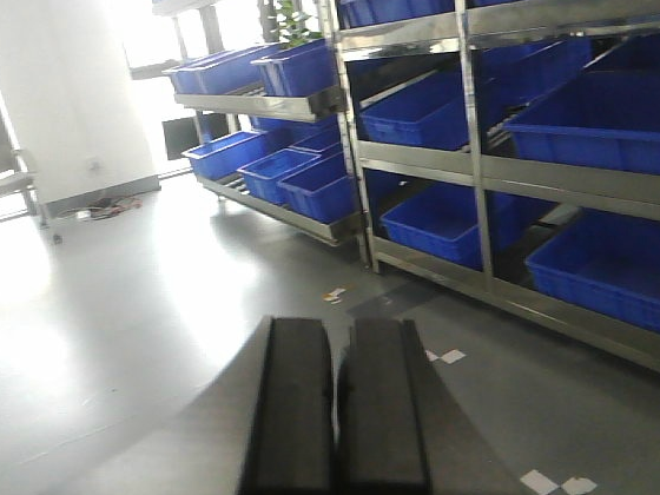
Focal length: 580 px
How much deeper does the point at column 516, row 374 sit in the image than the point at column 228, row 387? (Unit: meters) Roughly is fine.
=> It's 1.6 metres deeper.
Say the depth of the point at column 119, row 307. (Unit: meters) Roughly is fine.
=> The point at column 119, row 307 sits about 2.6 metres away.
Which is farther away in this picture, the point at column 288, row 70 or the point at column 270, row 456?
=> The point at column 288, row 70 is further.
